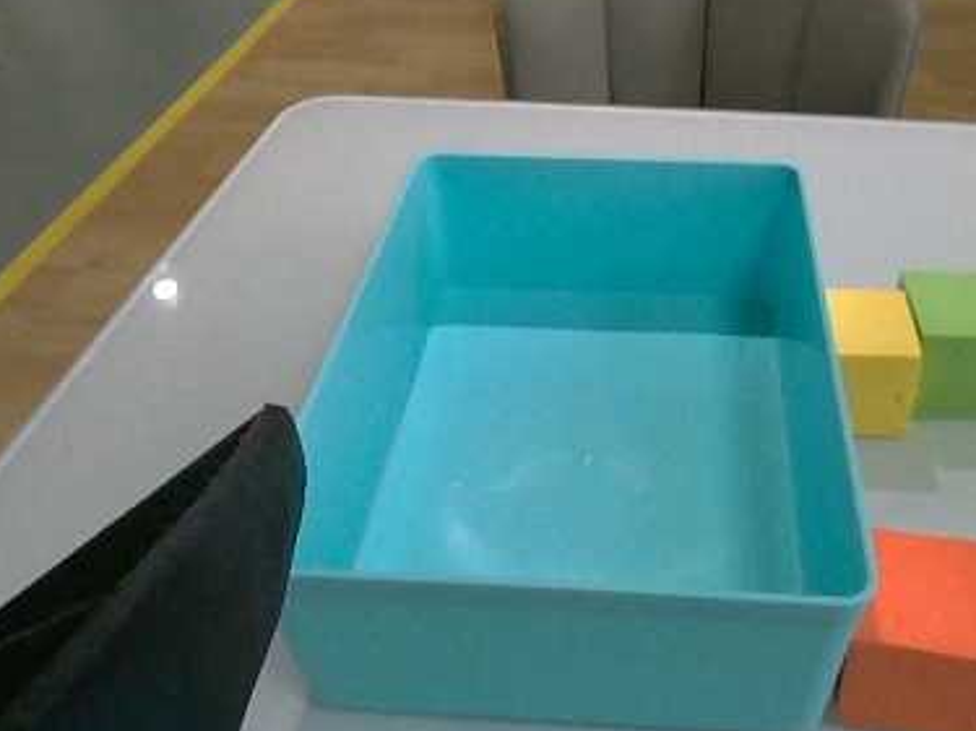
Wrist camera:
By how much should the gripper move forward to bring its tips level with the turquoise bin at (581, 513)? I need it in cm. Spell it out.
thirty-one centimetres
To center the turquoise bin on the gripper's axis, what sideways and vertical motion is required? I need it in cm. Spell it out.
two centimetres to the left / thirty-two centimetres down
